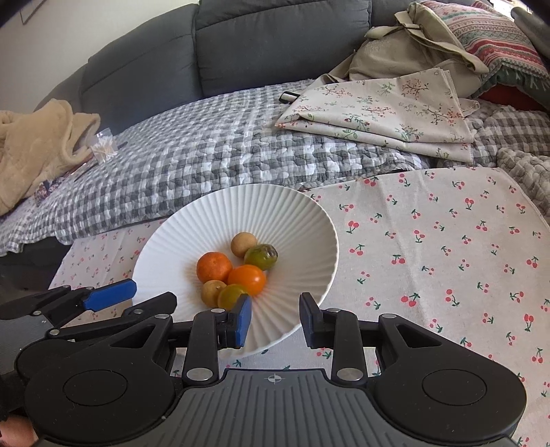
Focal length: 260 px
Edge to edge, the green tomato near (262, 255) spans 3.1 cm.
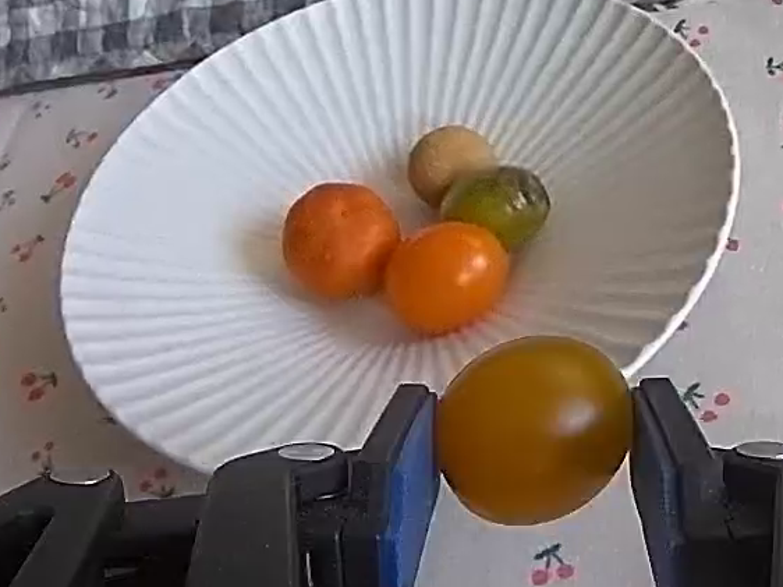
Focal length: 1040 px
Edge to edge, the yellow-orange tomato near (447, 272) spans 3.8 cm.
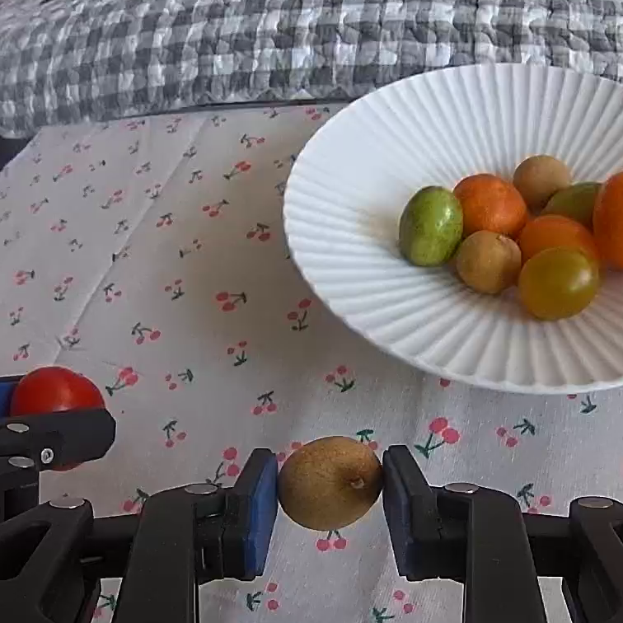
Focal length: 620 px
Edge to edge, the green fruit near (433, 218) spans 2.7 cm.
